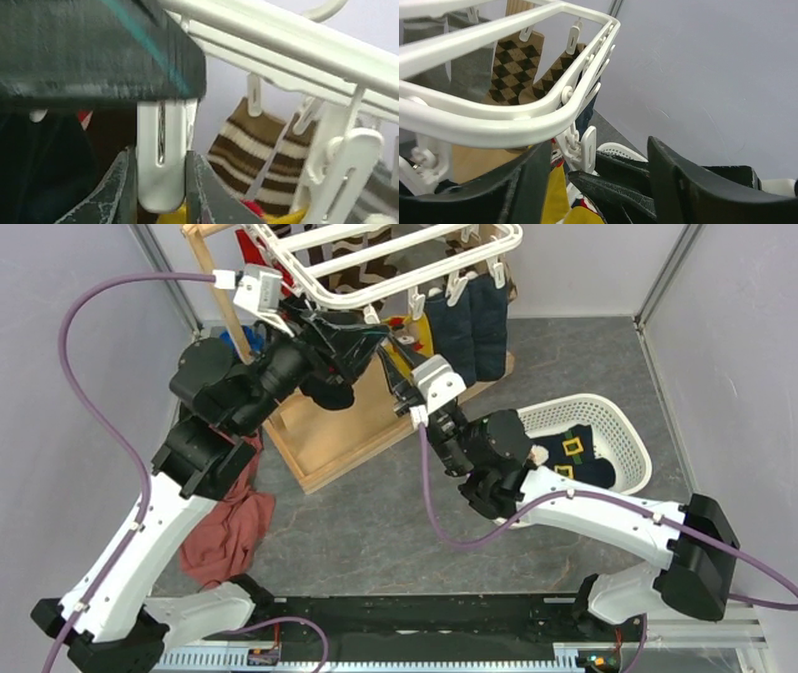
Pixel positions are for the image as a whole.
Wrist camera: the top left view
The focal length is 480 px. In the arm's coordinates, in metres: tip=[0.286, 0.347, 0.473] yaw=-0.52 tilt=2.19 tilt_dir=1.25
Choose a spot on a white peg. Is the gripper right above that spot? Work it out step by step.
White peg: at (161, 131)
Where the gripper would land: (162, 164)
Offset right in the image ≈ -0.004 m
Offset up in the image ≈ -0.003 m
Image right, in the arm's axes = (cos(yaw), sin(yaw)) = (cos(-0.52), sin(-0.52)) = (0.868, -0.497)
Image up, in the arm's axes = (-sin(yaw), cos(yaw)) = (0.497, 0.868)
Move = offset right × image right + offset up × image up = -0.004 × (0.868, -0.497) + (-0.003) × (0.497, 0.868) = (-0.005, -0.001) m
Goal = tip + move = (0.286, 0.347) + (-0.005, -0.001) = (0.281, 0.346) m
Distance to move = √((-0.005)² + (-0.001)²) = 0.005 m
Lined up (within 0.02 m)? 0.005 < 0.02, so yes
